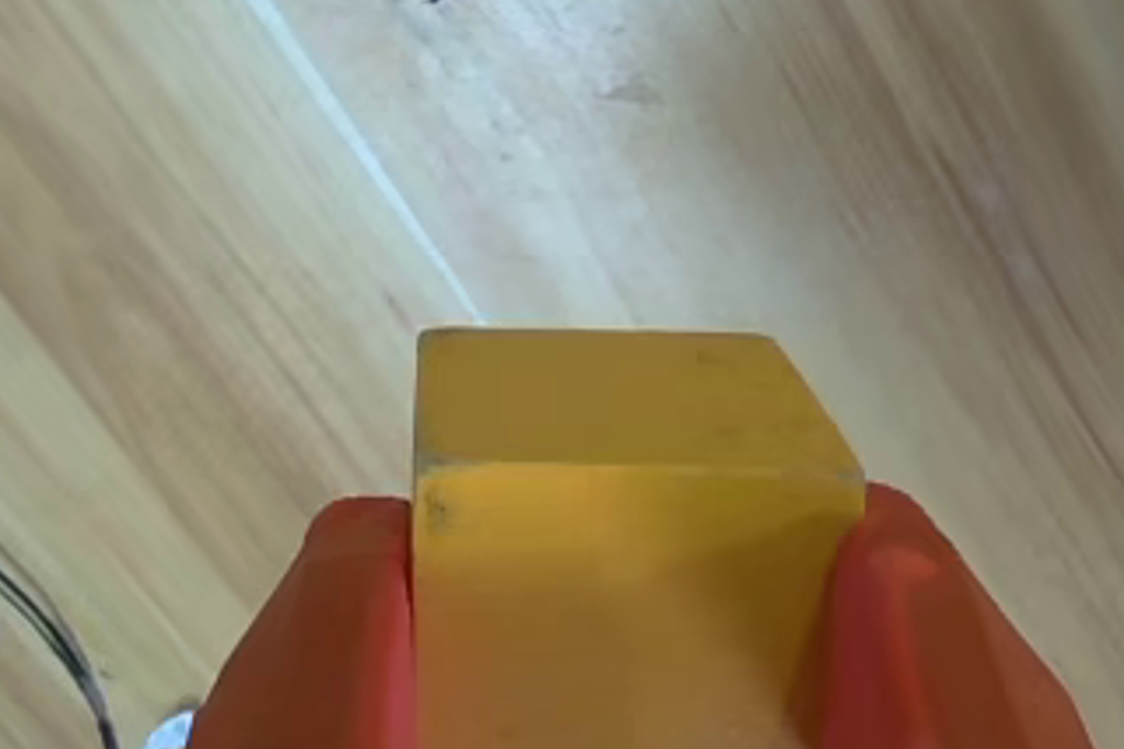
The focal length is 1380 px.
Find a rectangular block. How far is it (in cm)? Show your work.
Position in the image: (639, 495)
Edge pixels: (414, 574), (824, 574)
Size in the image = 824 - 414 = 410 px
Actual size ≈ 3.9 cm
Distance from the camera = focal length * actual size / size in the image = 1380 * 3.9 / 410 = 13.1 cm
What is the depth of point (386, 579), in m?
0.126
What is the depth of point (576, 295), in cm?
28.5
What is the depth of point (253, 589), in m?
0.327
